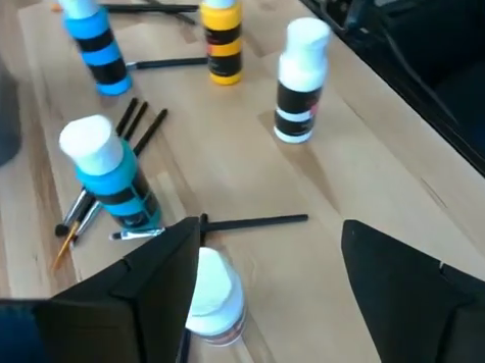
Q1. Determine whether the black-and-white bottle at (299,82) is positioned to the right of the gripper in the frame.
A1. yes

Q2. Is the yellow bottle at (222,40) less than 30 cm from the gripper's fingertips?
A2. yes

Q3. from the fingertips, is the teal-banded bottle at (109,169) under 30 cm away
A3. yes

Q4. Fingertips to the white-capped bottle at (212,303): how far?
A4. roughly 3.7 cm

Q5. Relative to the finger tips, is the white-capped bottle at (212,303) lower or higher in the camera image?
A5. lower

